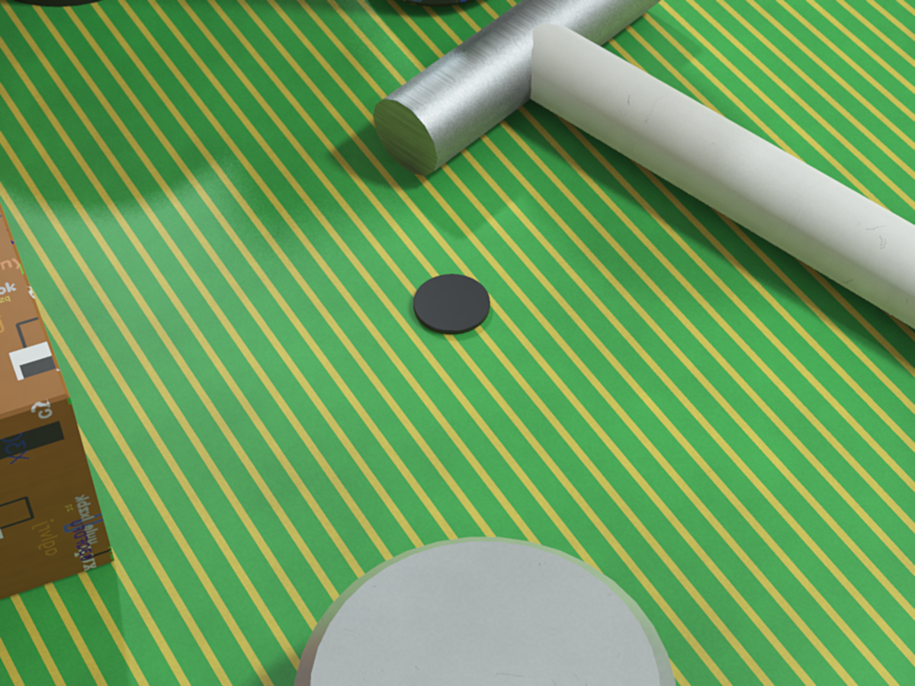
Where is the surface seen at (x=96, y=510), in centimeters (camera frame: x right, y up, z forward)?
(-8.8, -4.1, 43.5)

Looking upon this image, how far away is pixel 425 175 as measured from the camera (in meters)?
0.541

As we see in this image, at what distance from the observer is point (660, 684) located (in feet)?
1.281

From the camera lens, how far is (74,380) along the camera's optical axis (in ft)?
1.617

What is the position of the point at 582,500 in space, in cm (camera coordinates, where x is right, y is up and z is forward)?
(3.3, -4.1, 46.5)

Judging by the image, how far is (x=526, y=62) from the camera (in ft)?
1.793

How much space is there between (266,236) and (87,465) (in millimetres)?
126

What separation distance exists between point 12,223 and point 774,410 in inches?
9.10

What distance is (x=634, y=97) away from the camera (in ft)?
1.743

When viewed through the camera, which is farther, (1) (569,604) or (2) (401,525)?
(2) (401,525)

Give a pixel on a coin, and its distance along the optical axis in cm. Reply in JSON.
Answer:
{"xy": [451, 304], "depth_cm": 50.8}

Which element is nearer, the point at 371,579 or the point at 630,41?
the point at 371,579

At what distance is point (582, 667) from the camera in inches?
15.48

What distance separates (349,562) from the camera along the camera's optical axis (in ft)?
1.487

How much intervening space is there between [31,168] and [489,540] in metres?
0.216

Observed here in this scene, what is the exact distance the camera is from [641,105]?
0.529 meters

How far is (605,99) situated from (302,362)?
12.4cm

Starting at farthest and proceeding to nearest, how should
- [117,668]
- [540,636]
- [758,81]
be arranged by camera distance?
1. [758,81]
2. [117,668]
3. [540,636]
